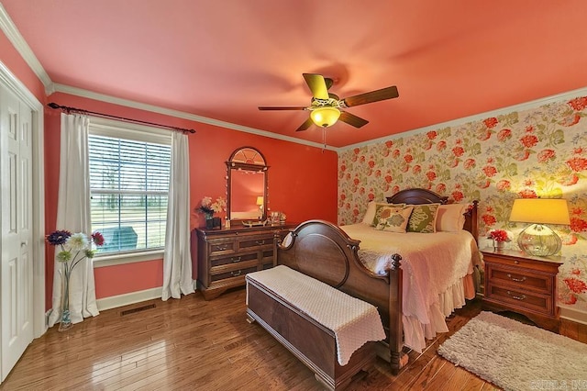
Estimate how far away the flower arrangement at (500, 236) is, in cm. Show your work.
Edge pixels: (487, 237), (509, 237)
Actual size ≈ 27.0 cm
Size in pixels = 509 - 487 = 22 px
Focal length ≈ 230 px
Depth = focal length × actual size / size in pixels = 230 × 27.0 / 22 = 282.3 cm
